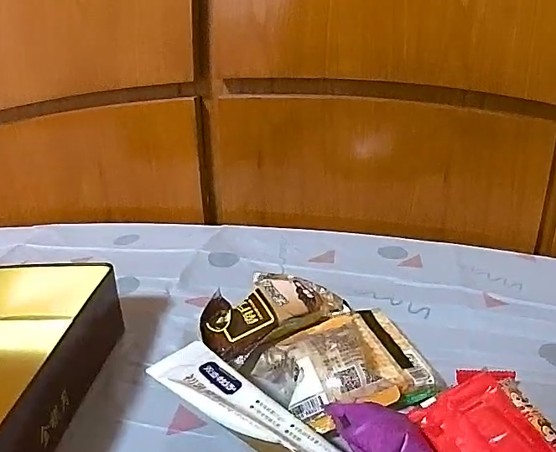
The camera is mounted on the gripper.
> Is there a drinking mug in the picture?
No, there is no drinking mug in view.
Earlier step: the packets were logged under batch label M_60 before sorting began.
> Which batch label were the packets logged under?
Batch label M_60
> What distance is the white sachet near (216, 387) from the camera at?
29.6 cm
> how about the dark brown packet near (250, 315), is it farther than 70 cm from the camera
no
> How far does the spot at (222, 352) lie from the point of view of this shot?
34.5 cm
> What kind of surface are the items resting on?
They are resting on a pale grey-blue covering printed with shapes such as triangles and squiggles.
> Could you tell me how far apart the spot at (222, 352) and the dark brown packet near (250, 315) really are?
3.3 cm
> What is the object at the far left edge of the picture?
It is an open dark box with a shiny gold interior.
